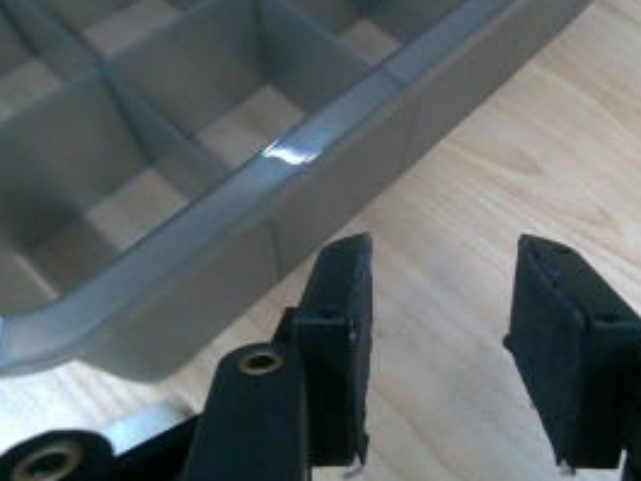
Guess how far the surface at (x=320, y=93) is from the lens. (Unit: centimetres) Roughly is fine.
approximately 20 centimetres
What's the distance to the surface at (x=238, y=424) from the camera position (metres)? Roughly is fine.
approximately 0.06 metres
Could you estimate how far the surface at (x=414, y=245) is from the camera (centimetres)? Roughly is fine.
approximately 19 centimetres
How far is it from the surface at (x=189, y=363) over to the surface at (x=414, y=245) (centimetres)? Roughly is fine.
approximately 9 centimetres
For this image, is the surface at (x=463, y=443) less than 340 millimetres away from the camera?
yes
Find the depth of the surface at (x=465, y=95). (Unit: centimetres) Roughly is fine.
approximately 19 centimetres
